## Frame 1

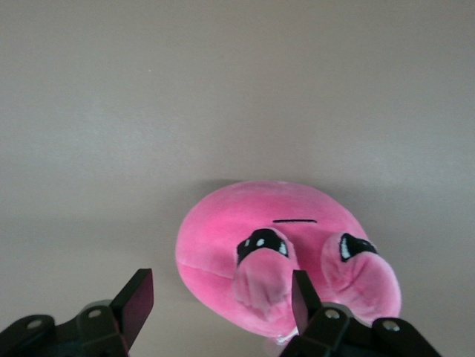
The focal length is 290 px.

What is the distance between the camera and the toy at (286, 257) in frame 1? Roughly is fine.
About 0.19m
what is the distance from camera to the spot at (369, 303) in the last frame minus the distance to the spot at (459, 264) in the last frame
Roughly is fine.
About -0.18m
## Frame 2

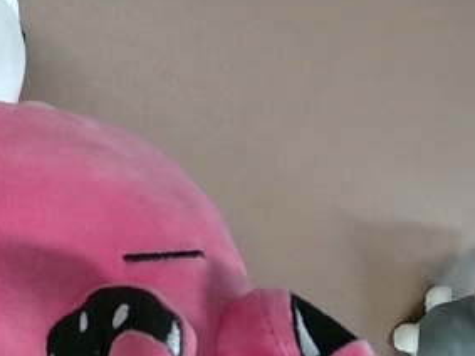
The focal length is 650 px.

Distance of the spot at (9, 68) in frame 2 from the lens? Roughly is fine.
About 0.37m
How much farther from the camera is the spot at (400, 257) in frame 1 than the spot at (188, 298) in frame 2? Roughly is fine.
0.16m
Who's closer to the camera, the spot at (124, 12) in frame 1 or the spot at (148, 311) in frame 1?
The spot at (148, 311) in frame 1
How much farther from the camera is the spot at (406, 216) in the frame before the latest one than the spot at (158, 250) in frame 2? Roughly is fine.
0.16m
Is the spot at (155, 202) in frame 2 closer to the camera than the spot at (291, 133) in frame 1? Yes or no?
Yes
